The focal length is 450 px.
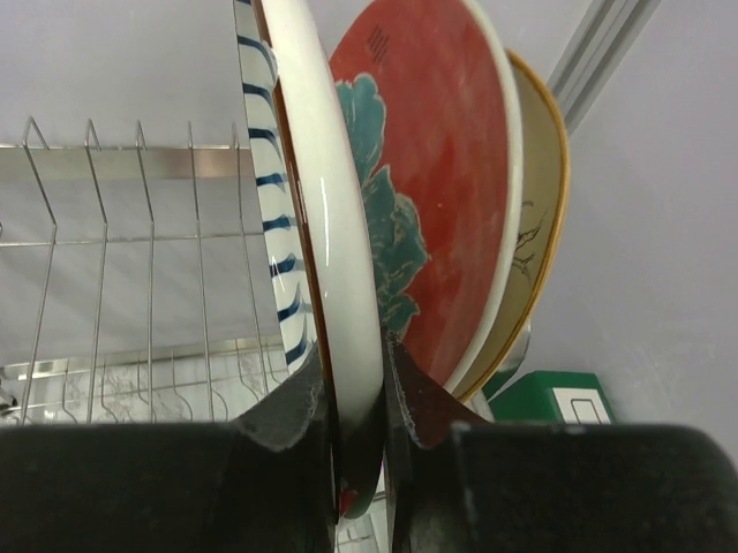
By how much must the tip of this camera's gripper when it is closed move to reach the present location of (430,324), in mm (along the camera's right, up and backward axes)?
(29, 1, -45)

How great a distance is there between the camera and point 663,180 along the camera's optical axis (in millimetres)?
318

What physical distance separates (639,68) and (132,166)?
1.239 ft

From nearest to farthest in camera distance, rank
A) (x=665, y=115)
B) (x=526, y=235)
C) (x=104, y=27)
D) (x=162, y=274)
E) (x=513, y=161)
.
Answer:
(x=513, y=161) → (x=526, y=235) → (x=104, y=27) → (x=665, y=115) → (x=162, y=274)

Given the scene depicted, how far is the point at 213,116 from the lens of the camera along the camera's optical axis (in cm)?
32.9

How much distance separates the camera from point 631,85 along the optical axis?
33.8cm

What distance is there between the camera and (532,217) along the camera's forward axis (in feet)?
0.568

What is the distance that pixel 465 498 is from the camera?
0.035 m

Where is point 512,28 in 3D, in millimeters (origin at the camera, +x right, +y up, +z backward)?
(109, 186, -334)

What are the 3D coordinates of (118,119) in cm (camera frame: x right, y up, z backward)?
(-17.4, 11.1, -31.3)

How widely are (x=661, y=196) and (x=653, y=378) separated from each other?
13.4 cm

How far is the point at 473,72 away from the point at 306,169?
0.357ft

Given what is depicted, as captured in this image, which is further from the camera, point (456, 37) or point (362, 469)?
point (456, 37)

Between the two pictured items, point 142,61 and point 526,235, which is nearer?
point 526,235

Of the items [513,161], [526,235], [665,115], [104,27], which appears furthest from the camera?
[665,115]

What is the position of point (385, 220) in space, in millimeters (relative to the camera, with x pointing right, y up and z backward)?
(10, 30, -239)

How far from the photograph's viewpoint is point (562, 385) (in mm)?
362

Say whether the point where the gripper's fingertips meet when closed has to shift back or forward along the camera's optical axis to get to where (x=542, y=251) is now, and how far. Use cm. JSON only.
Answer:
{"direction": "forward", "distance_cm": 2.1}

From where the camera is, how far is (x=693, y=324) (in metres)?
0.304

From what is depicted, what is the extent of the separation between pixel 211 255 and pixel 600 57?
38.4 centimetres

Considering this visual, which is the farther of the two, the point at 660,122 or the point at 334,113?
the point at 660,122

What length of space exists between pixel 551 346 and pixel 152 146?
381 mm

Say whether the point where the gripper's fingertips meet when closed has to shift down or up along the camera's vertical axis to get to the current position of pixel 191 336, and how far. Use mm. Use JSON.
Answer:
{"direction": "down", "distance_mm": 54}

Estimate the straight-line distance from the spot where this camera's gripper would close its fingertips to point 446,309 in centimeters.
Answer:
4.8

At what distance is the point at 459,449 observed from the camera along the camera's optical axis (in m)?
0.036

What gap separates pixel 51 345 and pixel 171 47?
38.9cm

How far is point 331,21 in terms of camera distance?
298 millimetres
